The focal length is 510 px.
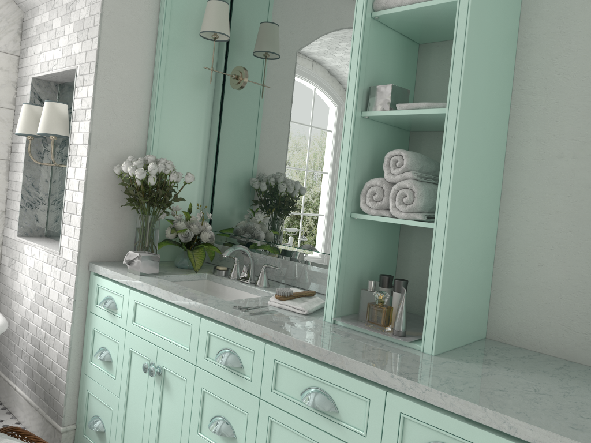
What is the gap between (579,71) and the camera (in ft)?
6.25

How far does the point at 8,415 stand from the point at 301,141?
8.72ft

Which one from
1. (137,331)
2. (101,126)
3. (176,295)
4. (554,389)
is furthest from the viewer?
(101,126)

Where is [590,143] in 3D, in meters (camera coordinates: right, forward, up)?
(1.08, 1.86, 0.20)

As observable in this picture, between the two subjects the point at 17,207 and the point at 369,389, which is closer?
the point at 369,389

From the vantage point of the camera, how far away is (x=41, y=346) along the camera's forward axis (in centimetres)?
311

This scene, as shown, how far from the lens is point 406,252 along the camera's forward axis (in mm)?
2355

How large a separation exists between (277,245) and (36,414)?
183cm

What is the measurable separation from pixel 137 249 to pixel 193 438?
1095 mm

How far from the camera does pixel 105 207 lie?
2.95 metres

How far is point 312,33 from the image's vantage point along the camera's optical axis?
9.26 ft

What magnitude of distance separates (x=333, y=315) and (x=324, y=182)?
851 mm

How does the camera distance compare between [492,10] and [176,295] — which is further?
[176,295]

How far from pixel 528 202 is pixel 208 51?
7.22 feet

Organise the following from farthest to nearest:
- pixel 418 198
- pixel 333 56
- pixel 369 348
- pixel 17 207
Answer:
pixel 17 207, pixel 333 56, pixel 418 198, pixel 369 348

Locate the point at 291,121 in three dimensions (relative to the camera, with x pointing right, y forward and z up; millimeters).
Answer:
(-25, 2898, 446)

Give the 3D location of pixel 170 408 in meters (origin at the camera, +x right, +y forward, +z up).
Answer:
(-0.57, 2.32, -0.94)

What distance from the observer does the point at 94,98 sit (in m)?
2.85

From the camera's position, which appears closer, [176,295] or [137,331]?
[176,295]

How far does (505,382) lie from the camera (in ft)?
5.12

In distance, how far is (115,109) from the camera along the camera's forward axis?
2948 millimetres

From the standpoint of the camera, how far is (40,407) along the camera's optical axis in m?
3.07

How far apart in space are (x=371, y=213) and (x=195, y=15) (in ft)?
6.38
